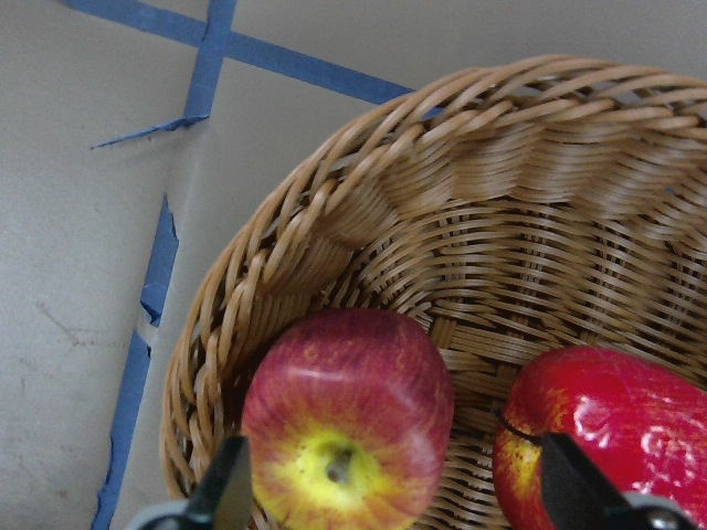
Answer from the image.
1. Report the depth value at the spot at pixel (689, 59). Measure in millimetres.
205
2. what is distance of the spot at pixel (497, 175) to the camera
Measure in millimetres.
187
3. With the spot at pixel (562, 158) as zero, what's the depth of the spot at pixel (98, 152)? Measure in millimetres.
28
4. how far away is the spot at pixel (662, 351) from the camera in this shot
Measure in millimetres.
225
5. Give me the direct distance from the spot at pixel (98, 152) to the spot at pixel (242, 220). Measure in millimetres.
62
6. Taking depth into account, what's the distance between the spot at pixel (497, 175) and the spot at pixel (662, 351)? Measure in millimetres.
115
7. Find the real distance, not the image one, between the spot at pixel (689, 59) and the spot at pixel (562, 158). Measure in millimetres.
83
